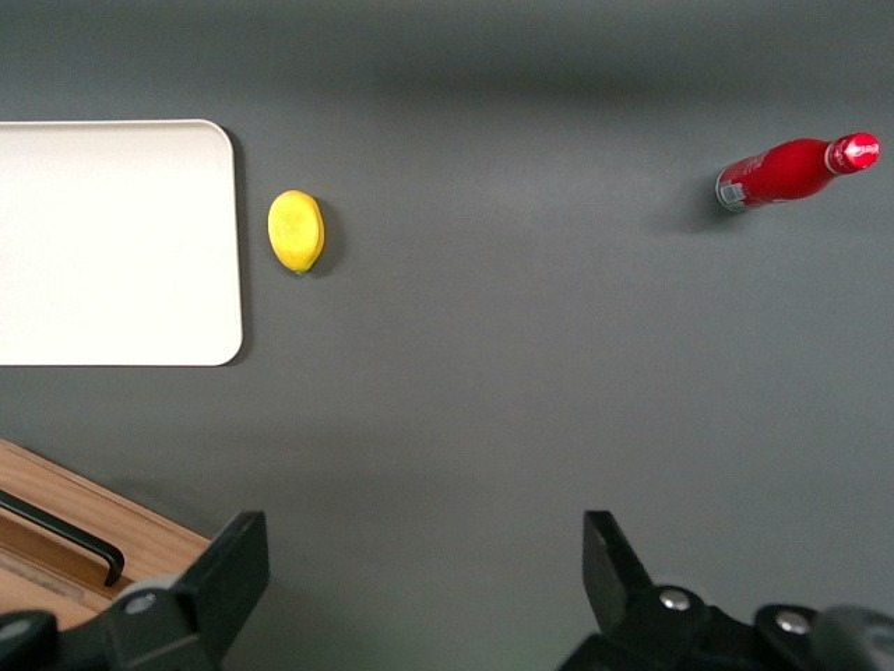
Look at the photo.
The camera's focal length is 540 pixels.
5.6 inches of clearance, enough for the lemon? True or false? true
How long is the lemon in reality? Tell me briefly. About 3.3 inches, I think.
Find the distance between the lemon and the camera. Answer in a sentence. I'd say 22.1 inches.
